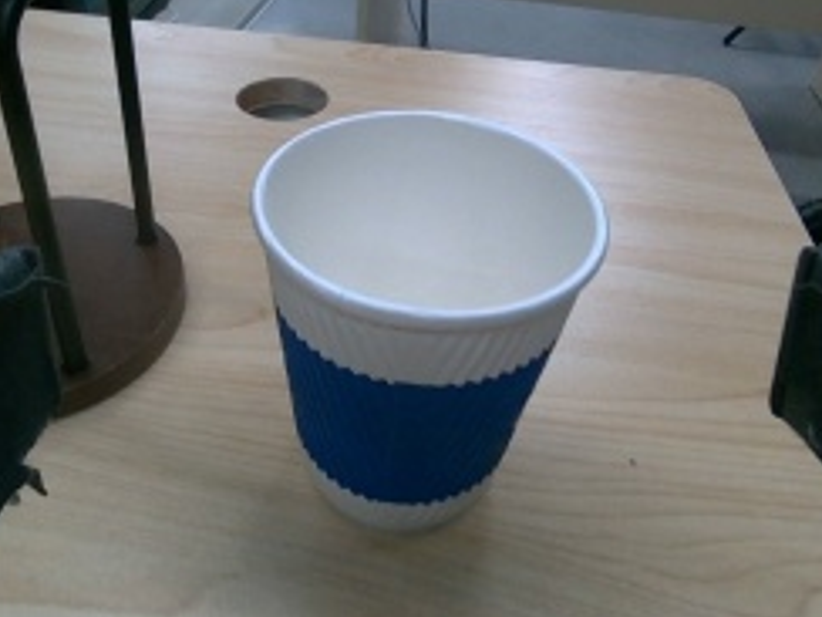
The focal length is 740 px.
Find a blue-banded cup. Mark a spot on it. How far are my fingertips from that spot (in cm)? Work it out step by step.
Where the fingertips would meet: pixel (409, 271), depth ≈ 11.2 cm
Blue-banded cup: pixel (426, 315), depth ≈ 13.5 cm
Forward = object depth - fingertip depth = 13.5 - 11.2 = 2.3 cm
Right of the fingertips ≈ 0.5 cm
Down from the fingertips ≈ 0.9 cm
Straight-line distance = sqrt(forward^2 + right^2 + down^2) = sqrt(2.3^2 + 0.5^2 + 0.9^2) = 2.5 cm
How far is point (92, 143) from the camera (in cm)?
35.4
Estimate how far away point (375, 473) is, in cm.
17.7
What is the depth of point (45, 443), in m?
0.216
